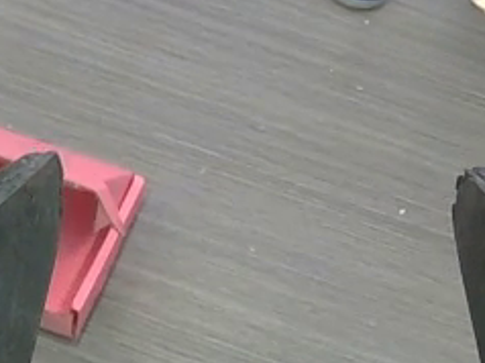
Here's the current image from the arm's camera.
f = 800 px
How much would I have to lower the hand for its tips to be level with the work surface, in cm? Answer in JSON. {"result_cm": 23.1}
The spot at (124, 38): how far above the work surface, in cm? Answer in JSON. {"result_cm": 0.0}
